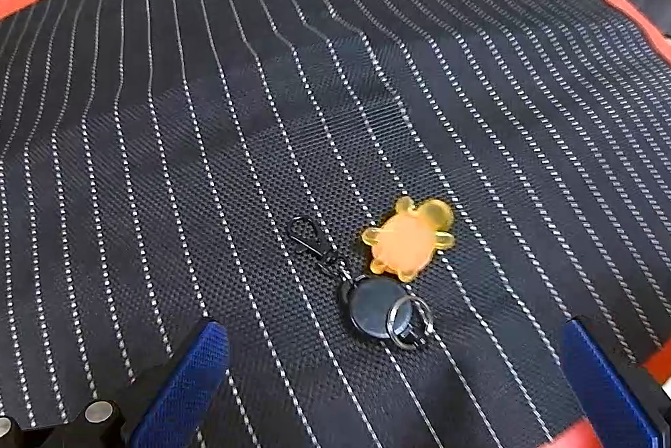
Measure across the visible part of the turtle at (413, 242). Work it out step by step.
True size ~ 2.4 cm
Edges: (391, 216), (429, 261)
Size in pixels = sqrt((429 - 391)**2 + (261 - 216)**2) = 59 px
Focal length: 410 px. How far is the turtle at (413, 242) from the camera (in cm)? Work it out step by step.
Depth = focal length * true size / size in pixels = 410 * 2.4 / 59 = 16.7 cm
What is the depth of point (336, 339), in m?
0.15
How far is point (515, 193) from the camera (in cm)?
19.9
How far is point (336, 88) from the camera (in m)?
0.21
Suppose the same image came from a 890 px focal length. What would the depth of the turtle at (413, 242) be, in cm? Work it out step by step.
Depth = focal length * true size / size in pixels = 890 * 2.4 / 59 = 36.2 cm
